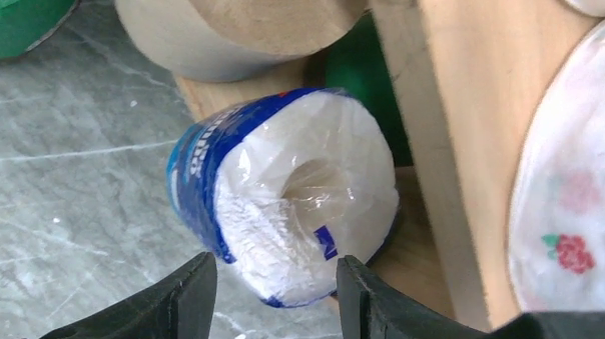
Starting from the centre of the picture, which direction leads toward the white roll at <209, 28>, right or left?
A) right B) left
B
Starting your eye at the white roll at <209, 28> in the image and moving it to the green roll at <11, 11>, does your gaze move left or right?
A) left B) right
A
